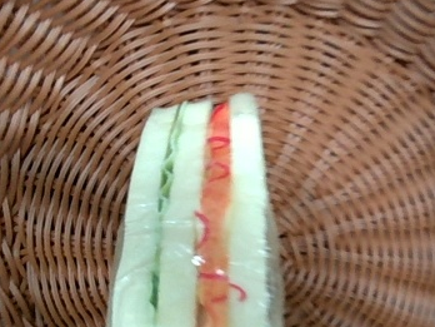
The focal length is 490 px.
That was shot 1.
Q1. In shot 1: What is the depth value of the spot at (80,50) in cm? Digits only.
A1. 22.1

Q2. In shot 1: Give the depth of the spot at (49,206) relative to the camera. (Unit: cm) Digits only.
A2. 23.7

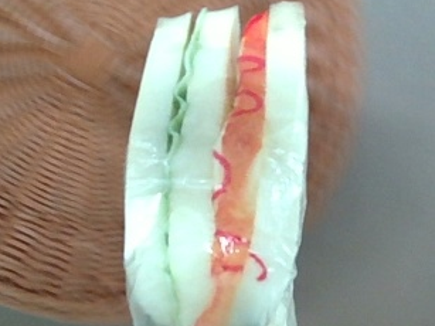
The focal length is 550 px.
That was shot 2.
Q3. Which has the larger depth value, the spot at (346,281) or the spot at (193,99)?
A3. spot at (346,281)

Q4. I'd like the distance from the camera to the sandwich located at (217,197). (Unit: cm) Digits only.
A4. 14.3

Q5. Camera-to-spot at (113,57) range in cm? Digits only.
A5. 32.7

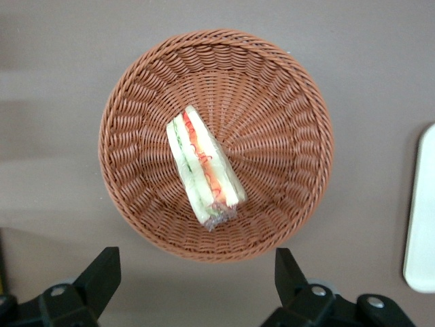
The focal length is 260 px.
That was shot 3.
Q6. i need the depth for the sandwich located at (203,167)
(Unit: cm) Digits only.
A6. 29.4

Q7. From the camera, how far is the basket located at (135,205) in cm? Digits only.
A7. 36.7

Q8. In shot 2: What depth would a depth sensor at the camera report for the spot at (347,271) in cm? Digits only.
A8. 36.3

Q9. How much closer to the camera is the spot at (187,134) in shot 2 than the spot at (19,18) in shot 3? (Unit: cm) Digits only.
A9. 20.5

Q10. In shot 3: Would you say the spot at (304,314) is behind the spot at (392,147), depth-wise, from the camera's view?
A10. no

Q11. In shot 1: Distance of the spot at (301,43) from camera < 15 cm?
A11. no

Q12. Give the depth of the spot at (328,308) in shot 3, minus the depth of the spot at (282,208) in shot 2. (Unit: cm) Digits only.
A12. -4.8

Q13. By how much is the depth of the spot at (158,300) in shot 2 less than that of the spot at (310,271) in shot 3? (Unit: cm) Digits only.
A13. 28.4

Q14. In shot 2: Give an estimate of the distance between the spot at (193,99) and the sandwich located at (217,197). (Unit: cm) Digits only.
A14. 2.9

